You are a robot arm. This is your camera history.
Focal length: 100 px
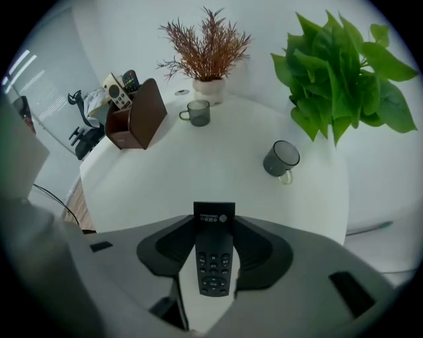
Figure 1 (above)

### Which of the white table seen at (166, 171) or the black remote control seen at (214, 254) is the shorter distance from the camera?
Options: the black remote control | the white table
the black remote control

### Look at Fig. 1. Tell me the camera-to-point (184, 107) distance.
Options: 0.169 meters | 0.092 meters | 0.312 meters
0.312 meters

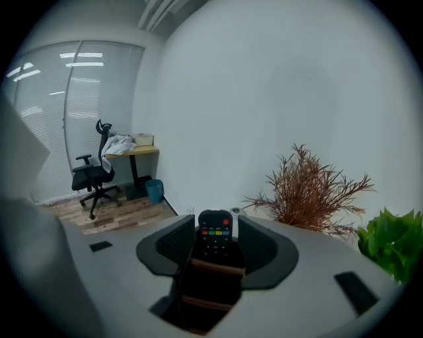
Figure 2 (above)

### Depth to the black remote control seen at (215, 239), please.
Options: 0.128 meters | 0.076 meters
0.128 meters

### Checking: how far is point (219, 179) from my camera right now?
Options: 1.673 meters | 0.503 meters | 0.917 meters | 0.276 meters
0.503 meters

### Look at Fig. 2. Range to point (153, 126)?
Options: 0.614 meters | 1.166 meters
1.166 meters

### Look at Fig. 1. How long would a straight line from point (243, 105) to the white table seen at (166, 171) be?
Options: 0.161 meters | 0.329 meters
0.329 meters

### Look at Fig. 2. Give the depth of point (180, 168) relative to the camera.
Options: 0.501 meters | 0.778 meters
0.778 meters

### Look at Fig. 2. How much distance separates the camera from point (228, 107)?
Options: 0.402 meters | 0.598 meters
0.402 meters

